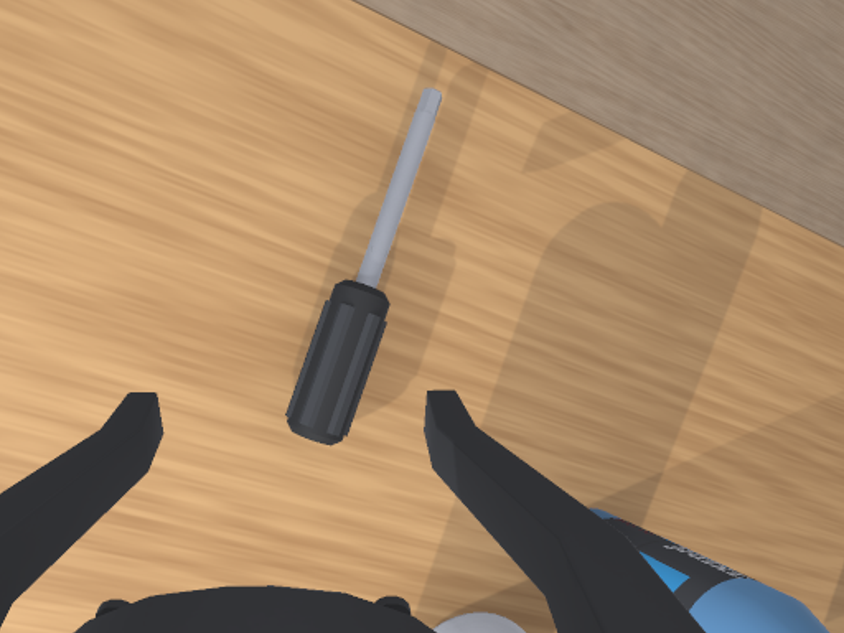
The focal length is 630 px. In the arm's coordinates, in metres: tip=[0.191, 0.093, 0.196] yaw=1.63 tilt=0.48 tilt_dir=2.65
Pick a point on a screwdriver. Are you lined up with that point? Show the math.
Screwdriver: at (356, 310)
Going straight down, the gripper lands at: (242, 373)
Error right in the picture ≈ 0.041 m
Error up in the picture ≈ 0.025 m
Picture right, in the arm's axes = (cos(yaw), sin(yaw)) = (cos(1.63), sin(1.63)) = (-0.059, 0.998)
Picture up, in the arm's axes = (-sin(yaw), cos(yaw)) = (-0.998, -0.059)
Move = error right × picture right + error up × picture up = 0.041 × (-0.059, 0.998) + 0.025 × (-0.998, -0.059) = (-0.027, 0.039) m
New position = tip + move = (0.191, 0.093) + (-0.027, 0.039) = (0.164, 0.132) m
Length of the move = √((-0.027)² + 0.039²) = 0.047 m
Lined up (within 0.02 m)? 0.047 ≥ 0.02, so no
